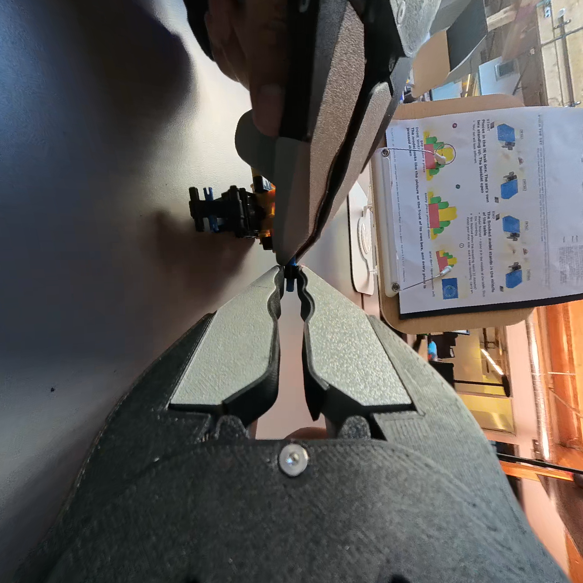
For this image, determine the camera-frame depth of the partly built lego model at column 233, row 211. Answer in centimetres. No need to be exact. 14 centimetres.
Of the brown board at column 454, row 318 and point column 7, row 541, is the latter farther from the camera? No.
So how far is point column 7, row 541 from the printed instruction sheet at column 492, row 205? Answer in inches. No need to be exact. 21 inches.
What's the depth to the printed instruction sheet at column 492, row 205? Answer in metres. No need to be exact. 0.36 metres.
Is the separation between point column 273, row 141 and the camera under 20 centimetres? Yes.
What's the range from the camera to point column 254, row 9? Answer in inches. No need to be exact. 4 inches.
